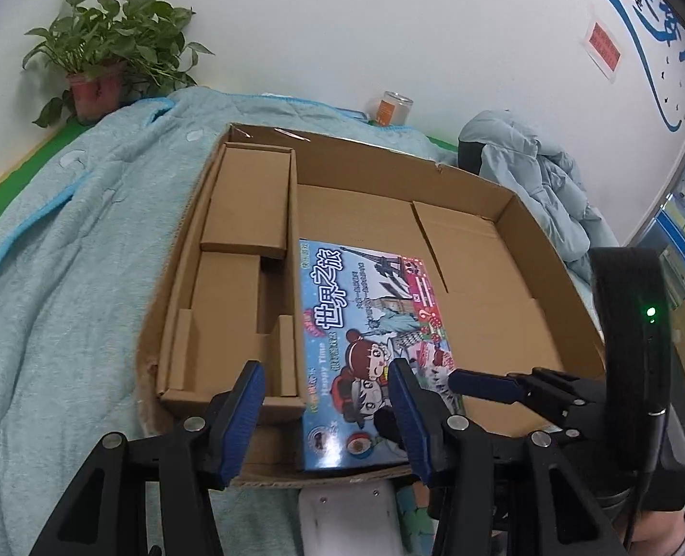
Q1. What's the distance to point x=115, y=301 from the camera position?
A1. Close to 8.4 inches.

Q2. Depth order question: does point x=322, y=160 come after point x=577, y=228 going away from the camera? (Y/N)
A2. N

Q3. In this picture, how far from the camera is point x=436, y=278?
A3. Approximately 13.7 inches.

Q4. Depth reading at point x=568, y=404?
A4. Around 4.4 inches.

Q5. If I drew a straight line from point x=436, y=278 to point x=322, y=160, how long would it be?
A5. 8.3 inches or so.

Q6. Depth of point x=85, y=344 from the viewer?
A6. 7.0 inches from the camera.

